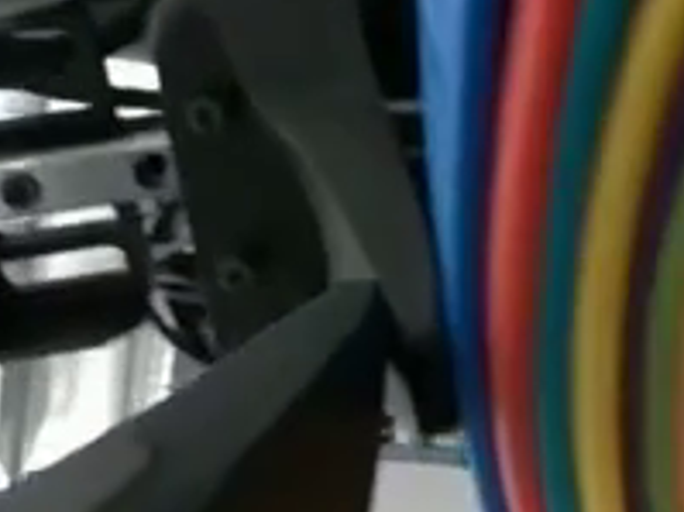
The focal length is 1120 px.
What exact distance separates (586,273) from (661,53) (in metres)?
0.020

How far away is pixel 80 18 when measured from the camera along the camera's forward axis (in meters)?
0.181

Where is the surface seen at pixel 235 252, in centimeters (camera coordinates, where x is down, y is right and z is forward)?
(-0.1, -1.5, 17.3)

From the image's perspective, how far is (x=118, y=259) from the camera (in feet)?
0.675

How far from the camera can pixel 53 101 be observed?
7.87 inches

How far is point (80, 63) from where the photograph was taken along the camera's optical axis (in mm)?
183

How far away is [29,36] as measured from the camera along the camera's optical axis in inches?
7.03

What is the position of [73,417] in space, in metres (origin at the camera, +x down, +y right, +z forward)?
(0.658, -1.086, 4.985)

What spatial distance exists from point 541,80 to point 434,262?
3.6 cm

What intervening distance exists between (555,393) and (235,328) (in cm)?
9.0

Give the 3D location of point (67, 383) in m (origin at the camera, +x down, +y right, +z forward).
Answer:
(0.513, -1.113, 4.964)

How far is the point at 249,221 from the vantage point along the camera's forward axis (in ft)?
0.561

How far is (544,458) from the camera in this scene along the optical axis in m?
0.102

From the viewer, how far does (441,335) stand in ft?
0.354

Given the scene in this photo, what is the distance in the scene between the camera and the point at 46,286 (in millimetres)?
206
